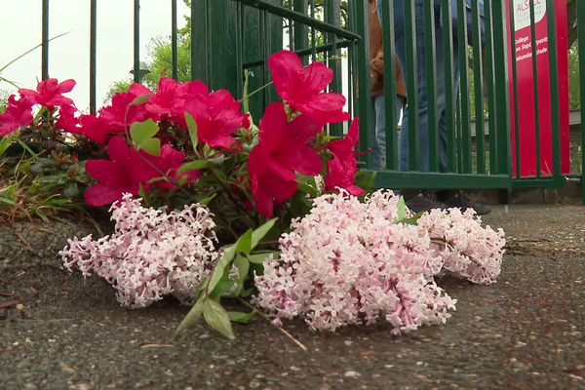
The white lilac flower bunch at (355,267) is how far from the camera? Give it in cm. Just the number. 56.5
What depth does the camera see the spot at (211,174) at? Give it in cm. Just the number. 64.9
please estimate depth for the pink azalea blossom at (281,157)
Give it in cm. Just the number. 61.1
Please report the distance between the lens and the spot at (277,144). Give it in cm. Just the number. 60.6
Depth reading at the green leaf at (241,273)? Give it in cm. Just the number. 57.1
i need the depth for the spot at (260,159)
Give it in cm. Just the number. 60.5
depth of the spot at (264,294)
Give it in cm. Just the number. 58.2
How much distance lies between the green leaf at (241,273) and the pink azalea blossom at (281,157), point to point? Give it in cm. Just the number. 8.4
